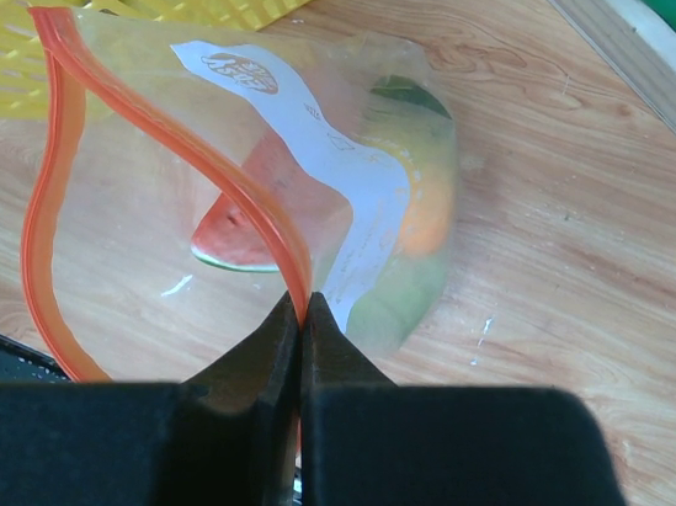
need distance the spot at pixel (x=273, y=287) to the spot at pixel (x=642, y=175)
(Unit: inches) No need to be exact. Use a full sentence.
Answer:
The 3D distance between the spot at pixel (x=273, y=287) and the spot at pixel (x=642, y=175) comes to 12 inches.
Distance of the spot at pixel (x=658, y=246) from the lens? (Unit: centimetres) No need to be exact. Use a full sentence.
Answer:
The spot at pixel (x=658, y=246) lies at roughly 37 centimetres from the camera.
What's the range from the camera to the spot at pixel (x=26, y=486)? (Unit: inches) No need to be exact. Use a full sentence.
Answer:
Measured from the camera, the spot at pixel (x=26, y=486) is 1 inch away.
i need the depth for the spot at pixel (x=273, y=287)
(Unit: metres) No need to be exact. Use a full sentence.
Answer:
From the lens, the spot at pixel (x=273, y=287) is about 0.40 metres away.
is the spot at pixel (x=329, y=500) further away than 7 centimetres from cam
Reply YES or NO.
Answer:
NO.
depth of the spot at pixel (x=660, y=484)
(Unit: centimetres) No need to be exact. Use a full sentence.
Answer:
Relative to the camera, the spot at pixel (x=660, y=484) sits at a depth of 39 centimetres.
